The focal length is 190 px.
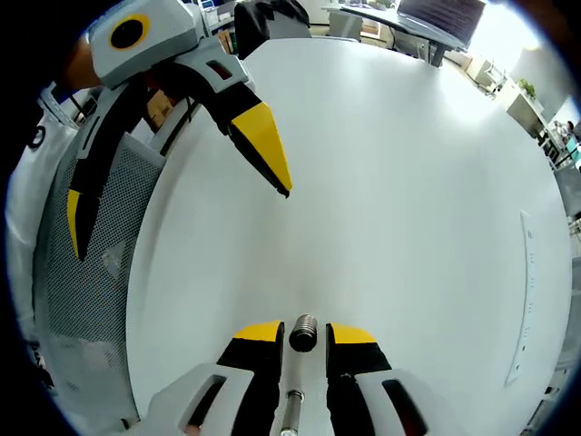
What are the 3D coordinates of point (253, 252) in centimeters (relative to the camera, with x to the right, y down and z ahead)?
(-4.1, 1.9, 16.7)

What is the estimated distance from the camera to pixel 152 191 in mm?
214

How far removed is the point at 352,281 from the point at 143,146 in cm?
31.0

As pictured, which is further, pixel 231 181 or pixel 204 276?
pixel 231 181

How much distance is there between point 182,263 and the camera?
0.548 ft

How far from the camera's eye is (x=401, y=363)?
0.130 meters

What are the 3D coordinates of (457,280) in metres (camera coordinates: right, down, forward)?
(0.164, 0.051, 0.147)

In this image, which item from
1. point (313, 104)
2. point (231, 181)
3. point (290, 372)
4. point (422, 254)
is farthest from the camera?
point (313, 104)

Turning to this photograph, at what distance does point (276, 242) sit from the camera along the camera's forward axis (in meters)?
0.169

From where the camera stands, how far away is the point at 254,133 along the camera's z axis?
80 millimetres

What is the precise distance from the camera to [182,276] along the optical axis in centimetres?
16.3

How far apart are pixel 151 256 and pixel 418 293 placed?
283 millimetres

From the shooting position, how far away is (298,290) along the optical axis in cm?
15.6

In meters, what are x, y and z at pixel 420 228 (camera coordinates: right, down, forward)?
(0.120, -0.003, 0.165)

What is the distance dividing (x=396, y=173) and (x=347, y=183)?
59 millimetres

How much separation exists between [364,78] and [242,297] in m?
0.367

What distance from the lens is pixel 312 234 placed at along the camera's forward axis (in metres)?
0.169

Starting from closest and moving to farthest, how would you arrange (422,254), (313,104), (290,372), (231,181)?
(290,372) → (422,254) → (231,181) → (313,104)

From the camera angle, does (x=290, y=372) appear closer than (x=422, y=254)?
Yes

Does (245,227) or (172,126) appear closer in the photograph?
(245,227)

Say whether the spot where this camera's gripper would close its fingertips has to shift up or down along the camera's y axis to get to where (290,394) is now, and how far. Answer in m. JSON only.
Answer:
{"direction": "down", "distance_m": 0.083}

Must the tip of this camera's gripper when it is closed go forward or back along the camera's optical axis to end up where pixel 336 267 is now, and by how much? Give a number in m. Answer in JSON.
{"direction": "forward", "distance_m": 0.034}

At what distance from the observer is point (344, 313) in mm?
149

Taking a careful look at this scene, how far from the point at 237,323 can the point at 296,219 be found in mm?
108

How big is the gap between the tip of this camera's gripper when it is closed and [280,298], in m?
0.036

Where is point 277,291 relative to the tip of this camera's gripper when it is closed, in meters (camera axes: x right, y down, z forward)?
(-0.023, -0.011, 0.031)

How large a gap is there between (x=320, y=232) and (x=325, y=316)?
0.238 ft
